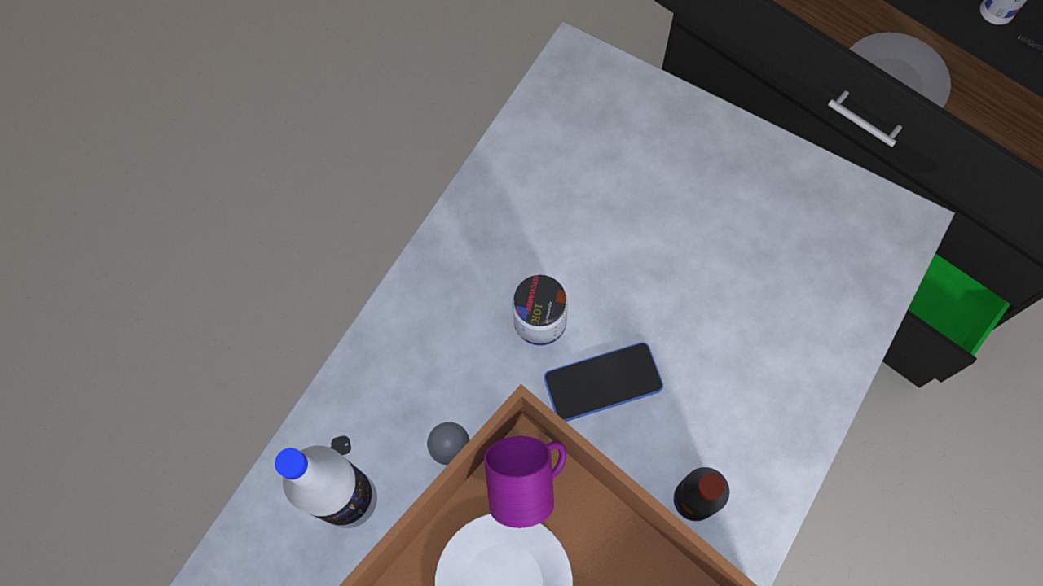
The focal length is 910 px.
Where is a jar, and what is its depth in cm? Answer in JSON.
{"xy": [539, 310], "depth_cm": 119.2}
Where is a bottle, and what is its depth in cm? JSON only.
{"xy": [701, 494], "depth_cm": 108.4}
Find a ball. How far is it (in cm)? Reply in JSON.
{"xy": [446, 442], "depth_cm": 117.7}
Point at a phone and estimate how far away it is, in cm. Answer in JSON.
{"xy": [603, 382], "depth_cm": 124.8}
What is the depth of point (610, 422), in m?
1.24
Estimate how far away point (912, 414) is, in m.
2.01
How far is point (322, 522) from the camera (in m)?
1.20
